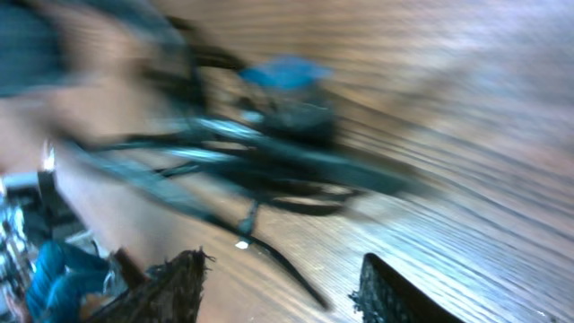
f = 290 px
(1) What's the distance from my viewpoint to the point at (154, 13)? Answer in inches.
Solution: About 11.7 in.
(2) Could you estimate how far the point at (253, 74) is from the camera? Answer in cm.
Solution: The depth is 22.5 cm.
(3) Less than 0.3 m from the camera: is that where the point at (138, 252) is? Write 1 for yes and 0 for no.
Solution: 0
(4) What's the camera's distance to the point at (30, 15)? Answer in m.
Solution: Somewhere near 0.067 m.
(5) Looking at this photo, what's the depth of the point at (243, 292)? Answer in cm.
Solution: It's 29.4 cm away.
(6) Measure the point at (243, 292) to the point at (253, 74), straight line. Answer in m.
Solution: The distance is about 0.213 m.
